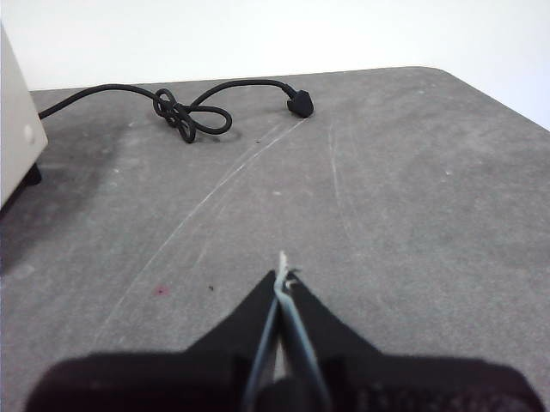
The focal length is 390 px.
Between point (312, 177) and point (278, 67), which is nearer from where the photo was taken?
point (312, 177)

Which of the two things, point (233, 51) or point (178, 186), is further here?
point (233, 51)

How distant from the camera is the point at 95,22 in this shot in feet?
2.11

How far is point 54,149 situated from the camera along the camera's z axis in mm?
480

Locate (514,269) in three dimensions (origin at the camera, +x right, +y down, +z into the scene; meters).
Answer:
(0.177, 0.049, 0.296)

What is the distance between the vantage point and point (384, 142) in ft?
1.58

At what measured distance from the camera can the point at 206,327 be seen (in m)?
0.26

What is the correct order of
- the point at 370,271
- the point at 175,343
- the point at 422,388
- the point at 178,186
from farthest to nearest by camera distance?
the point at 178,186, the point at 370,271, the point at 175,343, the point at 422,388

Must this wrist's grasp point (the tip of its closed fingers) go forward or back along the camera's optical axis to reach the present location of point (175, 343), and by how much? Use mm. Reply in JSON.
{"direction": "forward", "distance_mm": 113}

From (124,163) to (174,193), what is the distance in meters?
0.10

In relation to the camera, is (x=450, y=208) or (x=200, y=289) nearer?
(x=200, y=289)

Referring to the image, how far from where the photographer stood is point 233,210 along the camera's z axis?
36.7cm

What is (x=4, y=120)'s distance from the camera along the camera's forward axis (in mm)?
338

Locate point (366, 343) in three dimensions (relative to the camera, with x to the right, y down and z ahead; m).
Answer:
(0.018, 0.029, 0.082)

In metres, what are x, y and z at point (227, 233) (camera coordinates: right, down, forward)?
(-0.048, 0.025, 0.338)

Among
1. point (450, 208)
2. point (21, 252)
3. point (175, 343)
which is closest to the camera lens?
point (175, 343)

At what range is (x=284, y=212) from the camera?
1.190 ft

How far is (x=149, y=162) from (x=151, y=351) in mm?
261

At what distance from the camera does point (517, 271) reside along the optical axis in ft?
0.96

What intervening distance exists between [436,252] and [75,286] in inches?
11.00

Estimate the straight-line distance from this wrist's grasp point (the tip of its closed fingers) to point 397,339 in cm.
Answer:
14.7

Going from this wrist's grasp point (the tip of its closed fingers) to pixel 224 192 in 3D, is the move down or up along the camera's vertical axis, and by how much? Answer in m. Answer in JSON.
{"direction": "up", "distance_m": 0.038}

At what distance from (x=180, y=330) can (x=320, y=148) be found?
0.29 meters

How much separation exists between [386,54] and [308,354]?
0.74m

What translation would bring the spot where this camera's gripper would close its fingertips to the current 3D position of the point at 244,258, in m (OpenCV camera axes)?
(-0.030, 0.017, 0.176)

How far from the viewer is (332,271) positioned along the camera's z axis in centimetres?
29.7

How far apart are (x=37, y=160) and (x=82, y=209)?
139mm
